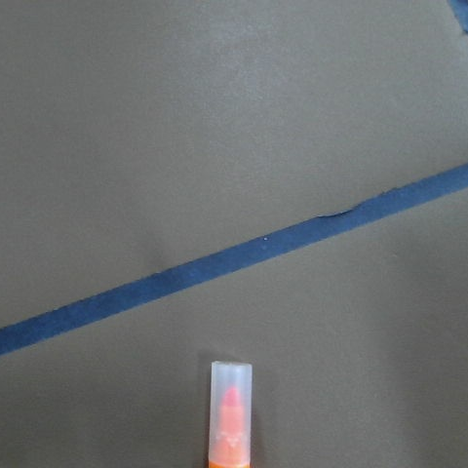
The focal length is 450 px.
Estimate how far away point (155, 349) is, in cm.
18.2
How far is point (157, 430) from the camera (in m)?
0.176
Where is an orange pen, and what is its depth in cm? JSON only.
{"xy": [231, 377], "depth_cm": 17.3}
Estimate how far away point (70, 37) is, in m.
0.204
